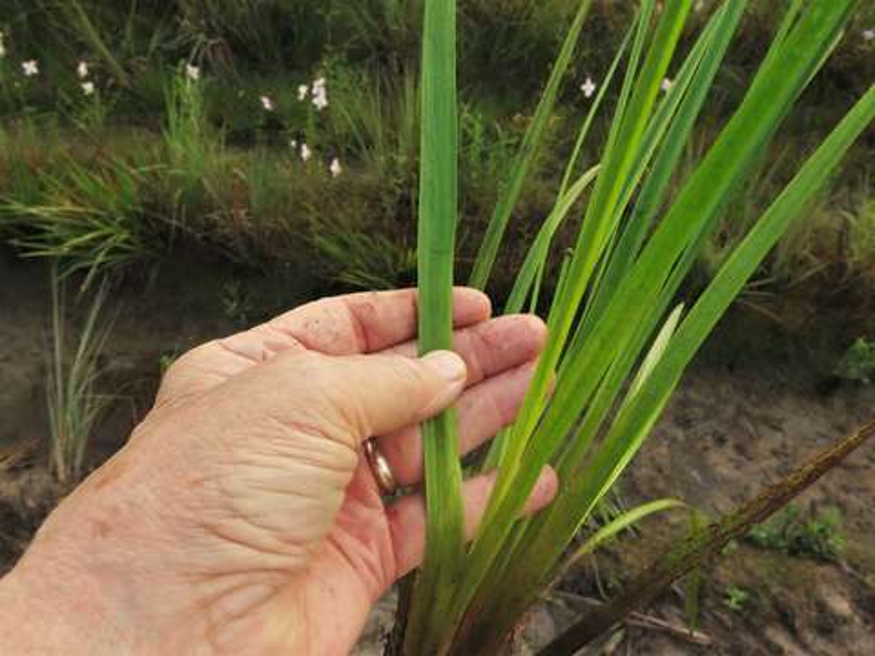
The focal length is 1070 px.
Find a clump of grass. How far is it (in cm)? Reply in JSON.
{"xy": [73, 381], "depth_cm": 119.9}
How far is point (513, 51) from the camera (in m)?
1.63
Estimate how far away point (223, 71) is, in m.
1.70
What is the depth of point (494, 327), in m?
0.95
